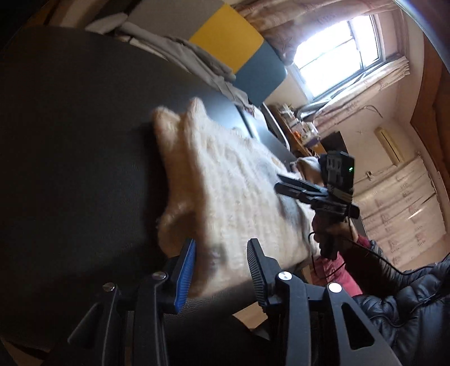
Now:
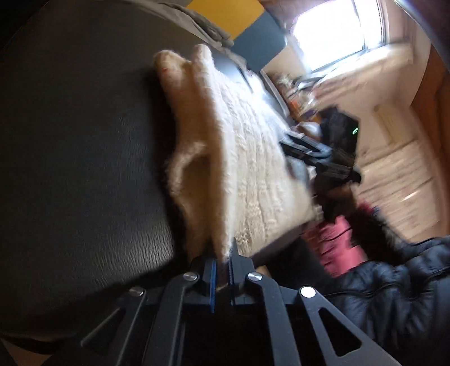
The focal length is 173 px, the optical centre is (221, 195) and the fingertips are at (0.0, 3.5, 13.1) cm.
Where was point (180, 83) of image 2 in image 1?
[172, 143]
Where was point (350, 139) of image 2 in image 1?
[346, 177]
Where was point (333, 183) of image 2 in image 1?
[331, 219]
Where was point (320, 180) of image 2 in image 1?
[319, 216]
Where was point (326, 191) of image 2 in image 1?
[325, 228]
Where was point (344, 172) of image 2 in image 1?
[340, 209]
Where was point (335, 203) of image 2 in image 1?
[333, 239]
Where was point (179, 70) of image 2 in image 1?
[172, 130]
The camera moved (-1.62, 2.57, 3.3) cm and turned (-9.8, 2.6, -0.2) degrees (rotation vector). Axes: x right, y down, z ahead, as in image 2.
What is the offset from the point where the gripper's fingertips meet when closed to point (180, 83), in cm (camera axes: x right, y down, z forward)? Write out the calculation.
Match in image 1: (172, 143)
Lens distortion: too large to triangulate
Depth ≈ 12.6 cm
Right of the camera ≈ -3.6 cm
Down from the camera ≈ -9.9 cm
Offset = (right, down, depth) - fingertips = (-3.6, -9.9, 12.6) - (0.0, 3.5, 13.1) = (-3.6, -13.4, -0.5) cm
If I closed now, would that point be between the fingertips? no
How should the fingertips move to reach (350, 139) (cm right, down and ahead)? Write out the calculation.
Match in image 1: (346, 177)
Lens distortion: too large to triangulate
Depth ≈ 19.6 cm
Right of the camera ≈ 19.5 cm
Down from the camera ≈ -8.5 cm
Offset = (right, down, depth) - fingertips = (19.5, -8.5, 19.6) - (0.0, 3.5, 13.1) = (19.5, -12.0, 6.5) cm
If I closed now, would that point be between the fingertips? no
